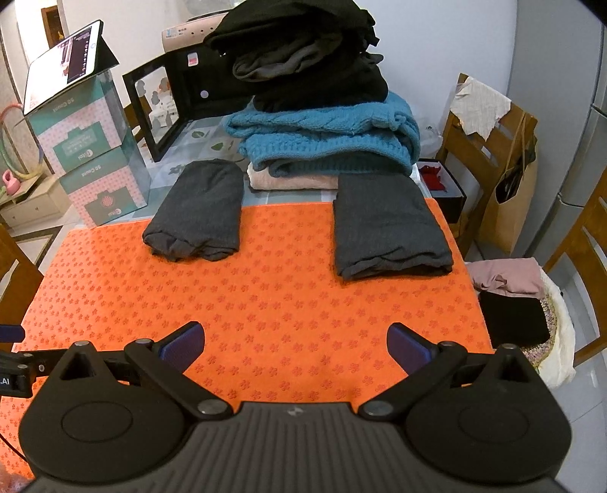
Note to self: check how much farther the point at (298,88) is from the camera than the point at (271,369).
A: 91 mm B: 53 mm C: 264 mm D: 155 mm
A
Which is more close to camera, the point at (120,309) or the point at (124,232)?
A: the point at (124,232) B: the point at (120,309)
B
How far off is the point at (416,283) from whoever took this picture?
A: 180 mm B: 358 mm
B
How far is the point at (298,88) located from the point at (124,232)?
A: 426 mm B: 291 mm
A
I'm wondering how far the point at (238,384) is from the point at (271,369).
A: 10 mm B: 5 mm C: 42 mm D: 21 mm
C
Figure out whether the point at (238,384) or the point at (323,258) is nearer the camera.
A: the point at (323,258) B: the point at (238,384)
B
